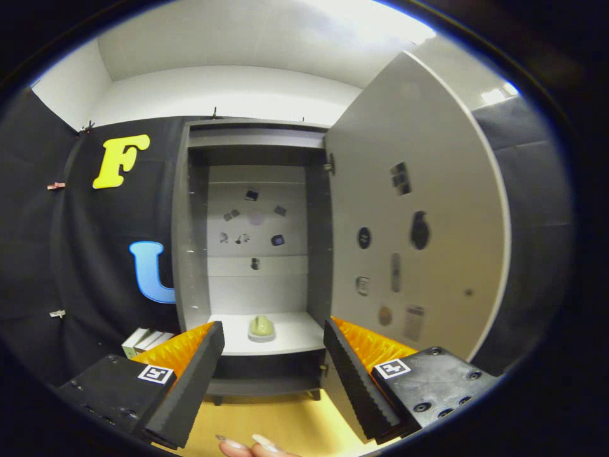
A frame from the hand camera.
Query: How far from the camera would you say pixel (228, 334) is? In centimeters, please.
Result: around 47.5 centimeters
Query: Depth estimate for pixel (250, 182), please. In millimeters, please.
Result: around 717 millimeters
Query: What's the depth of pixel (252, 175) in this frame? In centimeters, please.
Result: around 72.1 centimeters
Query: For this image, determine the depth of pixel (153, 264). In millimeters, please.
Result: around 619 millimeters
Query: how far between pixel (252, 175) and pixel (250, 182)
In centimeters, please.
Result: around 3.2 centimeters
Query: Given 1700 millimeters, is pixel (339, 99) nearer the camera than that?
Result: yes
